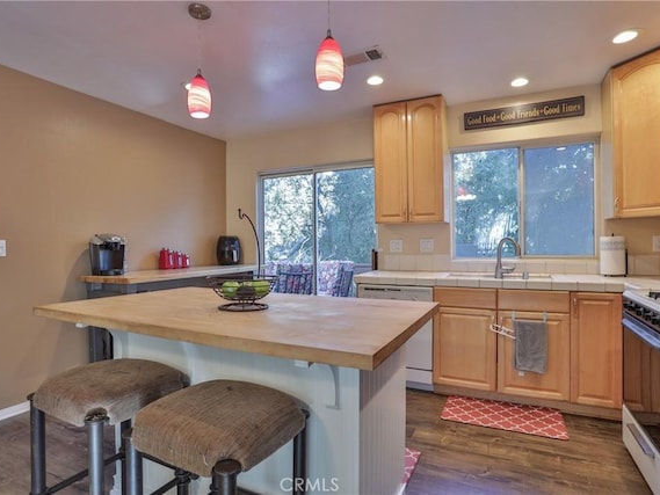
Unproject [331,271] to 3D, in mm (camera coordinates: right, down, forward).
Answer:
(8, 272, 4206)

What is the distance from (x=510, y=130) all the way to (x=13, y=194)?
13.0 ft

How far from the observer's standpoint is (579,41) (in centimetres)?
246

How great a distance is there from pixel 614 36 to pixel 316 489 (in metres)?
3.03

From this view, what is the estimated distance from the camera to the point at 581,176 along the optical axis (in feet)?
10.8

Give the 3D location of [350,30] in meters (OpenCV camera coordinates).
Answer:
(0.12, -1.30, 2.27)

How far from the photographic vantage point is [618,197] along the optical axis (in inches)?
111

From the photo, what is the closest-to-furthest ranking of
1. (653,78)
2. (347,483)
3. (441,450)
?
(347,483) → (441,450) → (653,78)

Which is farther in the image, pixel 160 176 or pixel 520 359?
pixel 160 176

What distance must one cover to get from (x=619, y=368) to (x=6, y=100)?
4540 mm

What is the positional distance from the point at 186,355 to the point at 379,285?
1.88 meters

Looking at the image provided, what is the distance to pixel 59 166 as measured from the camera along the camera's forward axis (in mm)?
2903

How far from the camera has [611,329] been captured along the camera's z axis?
2543 mm

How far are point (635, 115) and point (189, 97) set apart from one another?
117 inches

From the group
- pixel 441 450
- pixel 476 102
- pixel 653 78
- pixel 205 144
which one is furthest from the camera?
pixel 205 144

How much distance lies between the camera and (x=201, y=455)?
971 millimetres

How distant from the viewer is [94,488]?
1.24 meters

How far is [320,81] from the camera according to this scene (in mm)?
1664

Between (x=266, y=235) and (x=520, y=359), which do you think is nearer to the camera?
(x=520, y=359)

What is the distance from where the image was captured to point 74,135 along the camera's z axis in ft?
9.88

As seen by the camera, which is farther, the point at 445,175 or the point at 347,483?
the point at 445,175

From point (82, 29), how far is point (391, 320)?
2430mm

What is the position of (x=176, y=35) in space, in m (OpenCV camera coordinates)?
(-0.93, -1.29, 2.26)
